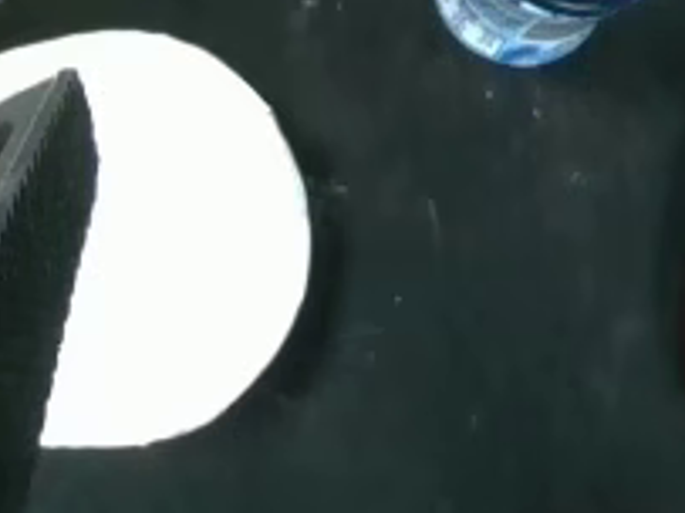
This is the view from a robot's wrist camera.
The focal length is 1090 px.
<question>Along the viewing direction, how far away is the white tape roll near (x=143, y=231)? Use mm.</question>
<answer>272 mm</answer>
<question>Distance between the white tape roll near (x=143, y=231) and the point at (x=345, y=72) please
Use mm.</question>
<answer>70 mm</answer>
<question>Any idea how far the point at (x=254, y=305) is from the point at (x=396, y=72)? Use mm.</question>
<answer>74 mm</answer>
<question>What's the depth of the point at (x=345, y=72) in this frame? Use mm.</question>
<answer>296 mm</answer>
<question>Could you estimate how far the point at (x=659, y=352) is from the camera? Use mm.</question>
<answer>298 mm</answer>
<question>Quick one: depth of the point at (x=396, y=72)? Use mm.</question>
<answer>296 mm</answer>
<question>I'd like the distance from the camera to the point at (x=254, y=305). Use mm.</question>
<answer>282 mm</answer>
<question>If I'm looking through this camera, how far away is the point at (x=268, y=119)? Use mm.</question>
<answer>264 mm</answer>
